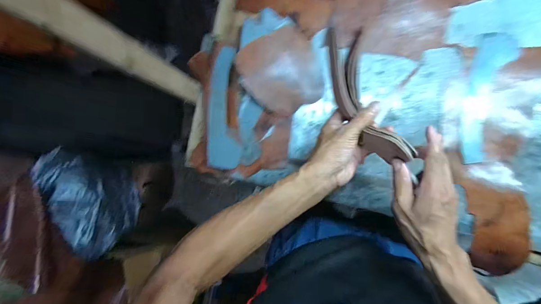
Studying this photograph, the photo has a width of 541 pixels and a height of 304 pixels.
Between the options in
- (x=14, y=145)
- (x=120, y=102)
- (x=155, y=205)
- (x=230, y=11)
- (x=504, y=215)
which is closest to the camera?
(x=504, y=215)

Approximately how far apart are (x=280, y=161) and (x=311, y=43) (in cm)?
23.0

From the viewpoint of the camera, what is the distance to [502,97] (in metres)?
0.437

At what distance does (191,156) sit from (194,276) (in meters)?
0.252

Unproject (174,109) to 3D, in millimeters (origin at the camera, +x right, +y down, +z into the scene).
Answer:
(-490, -216, 1333)

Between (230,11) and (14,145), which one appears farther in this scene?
(14,145)

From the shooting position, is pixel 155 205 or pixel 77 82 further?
pixel 155 205

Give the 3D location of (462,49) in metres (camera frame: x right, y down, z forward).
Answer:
(0.338, -0.180, 0.457)

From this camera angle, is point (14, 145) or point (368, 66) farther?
point (14, 145)

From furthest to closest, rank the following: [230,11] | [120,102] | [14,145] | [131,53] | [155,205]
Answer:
[155,205]
[120,102]
[14,145]
[230,11]
[131,53]

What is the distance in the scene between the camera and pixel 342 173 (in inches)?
13.59

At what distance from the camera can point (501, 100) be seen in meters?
0.437

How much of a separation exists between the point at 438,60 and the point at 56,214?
1142mm

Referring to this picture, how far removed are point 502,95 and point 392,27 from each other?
21.6 centimetres

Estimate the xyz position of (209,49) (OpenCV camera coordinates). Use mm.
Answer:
(-121, -204, 517)

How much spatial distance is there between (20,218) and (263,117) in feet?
3.191

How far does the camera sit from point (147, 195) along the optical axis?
4.119 ft

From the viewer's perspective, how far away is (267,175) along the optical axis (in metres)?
0.484

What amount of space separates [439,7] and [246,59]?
357mm

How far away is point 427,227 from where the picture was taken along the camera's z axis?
0.307 m

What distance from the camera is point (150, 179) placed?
1.260m

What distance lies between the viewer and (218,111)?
0.486 m

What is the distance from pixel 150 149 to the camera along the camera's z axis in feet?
4.094
